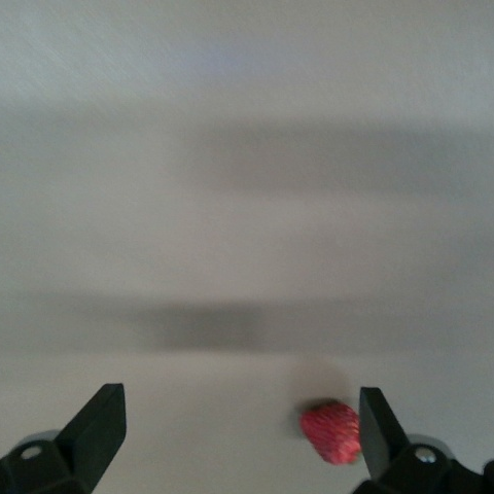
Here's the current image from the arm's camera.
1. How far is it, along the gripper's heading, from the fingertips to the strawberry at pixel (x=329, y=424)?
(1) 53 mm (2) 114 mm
(1) 53 mm
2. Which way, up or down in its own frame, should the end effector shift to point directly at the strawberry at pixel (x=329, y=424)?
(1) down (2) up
(1) down
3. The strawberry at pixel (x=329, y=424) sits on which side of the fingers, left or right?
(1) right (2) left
(1) right
